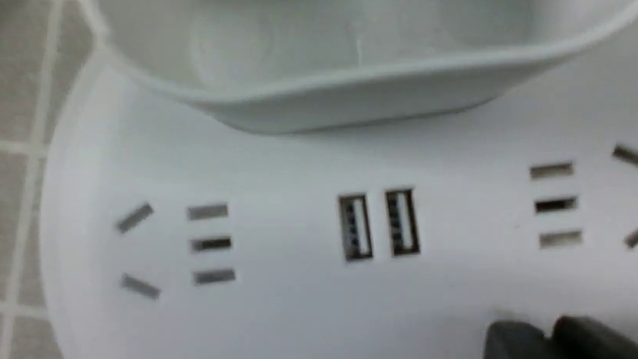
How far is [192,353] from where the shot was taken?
135 millimetres

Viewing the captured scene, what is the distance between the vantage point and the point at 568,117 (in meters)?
0.137

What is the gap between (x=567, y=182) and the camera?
13.7 cm

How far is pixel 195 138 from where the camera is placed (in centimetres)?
13.7

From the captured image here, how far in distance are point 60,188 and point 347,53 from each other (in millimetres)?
64

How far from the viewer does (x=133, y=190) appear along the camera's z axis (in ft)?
0.449

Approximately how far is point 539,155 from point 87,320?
0.305ft

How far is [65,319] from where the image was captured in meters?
0.138

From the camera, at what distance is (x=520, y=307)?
13.5 cm

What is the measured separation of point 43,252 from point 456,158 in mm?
84

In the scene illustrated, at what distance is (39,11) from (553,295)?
0.129 meters

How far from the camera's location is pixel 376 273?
13.5cm

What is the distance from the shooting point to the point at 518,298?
13.6 cm

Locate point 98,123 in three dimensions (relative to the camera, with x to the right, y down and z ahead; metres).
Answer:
(-0.044, -0.011, 0.140)

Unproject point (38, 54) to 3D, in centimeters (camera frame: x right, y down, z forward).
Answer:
(-6.6, -3.0, 16.3)

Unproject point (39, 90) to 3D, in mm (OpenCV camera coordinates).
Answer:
(-66, -21, 163)

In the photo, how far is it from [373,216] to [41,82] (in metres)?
0.086

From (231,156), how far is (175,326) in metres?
0.035
